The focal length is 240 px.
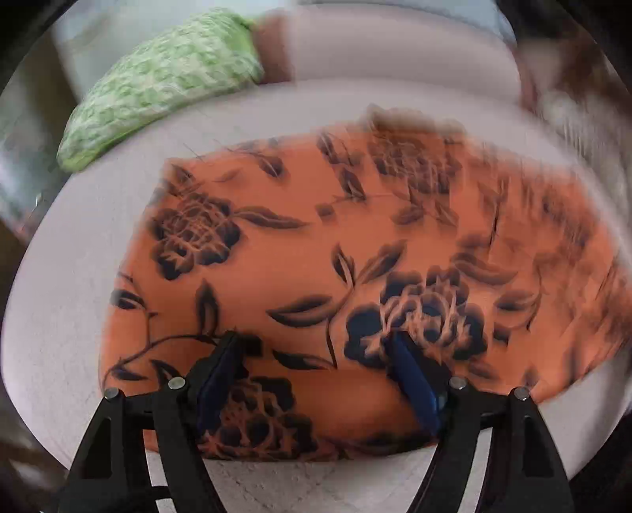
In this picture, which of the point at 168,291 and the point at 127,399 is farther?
the point at 168,291

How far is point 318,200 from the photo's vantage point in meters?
0.164

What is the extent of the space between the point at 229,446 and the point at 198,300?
81 mm

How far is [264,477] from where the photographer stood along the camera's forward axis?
9.8 cm

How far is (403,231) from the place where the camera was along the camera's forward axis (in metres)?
0.146

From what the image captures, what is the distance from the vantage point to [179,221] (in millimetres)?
161

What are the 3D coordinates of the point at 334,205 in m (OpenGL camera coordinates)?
(0.013, 0.045, -0.160)

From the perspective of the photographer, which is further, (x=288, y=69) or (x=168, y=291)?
(x=288, y=69)

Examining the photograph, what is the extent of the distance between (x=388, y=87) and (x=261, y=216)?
1.597 feet

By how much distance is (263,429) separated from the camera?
0.094 metres

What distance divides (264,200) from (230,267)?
0.058 meters

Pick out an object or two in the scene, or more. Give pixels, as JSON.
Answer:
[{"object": "pale quilted bed", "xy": [59, 316]}, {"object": "green patterned pillow", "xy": [158, 87]}]

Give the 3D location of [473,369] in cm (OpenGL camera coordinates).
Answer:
(8.3, -5.1, -10.1)

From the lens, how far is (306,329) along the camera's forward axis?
0.388 feet

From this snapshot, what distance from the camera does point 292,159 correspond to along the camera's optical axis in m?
0.191

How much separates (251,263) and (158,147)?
358mm

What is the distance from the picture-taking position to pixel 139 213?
8.73 inches
